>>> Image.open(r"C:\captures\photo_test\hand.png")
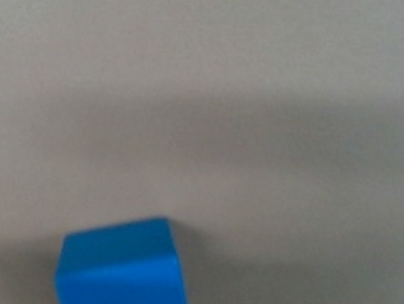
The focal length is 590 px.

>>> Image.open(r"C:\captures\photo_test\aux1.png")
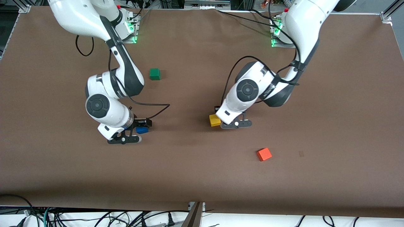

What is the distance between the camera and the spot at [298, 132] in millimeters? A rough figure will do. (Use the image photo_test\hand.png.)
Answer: 273 mm, roughly.
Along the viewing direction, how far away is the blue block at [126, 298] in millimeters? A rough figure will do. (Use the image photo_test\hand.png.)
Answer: Depth: 229 mm.
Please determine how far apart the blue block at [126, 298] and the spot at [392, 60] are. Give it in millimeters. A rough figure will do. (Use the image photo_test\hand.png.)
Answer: The distance is about 154 mm.
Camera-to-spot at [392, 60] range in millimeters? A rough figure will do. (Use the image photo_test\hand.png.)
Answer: Maybe 272 mm.
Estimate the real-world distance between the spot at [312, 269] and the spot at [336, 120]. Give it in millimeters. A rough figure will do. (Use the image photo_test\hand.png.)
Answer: The distance is about 72 mm.
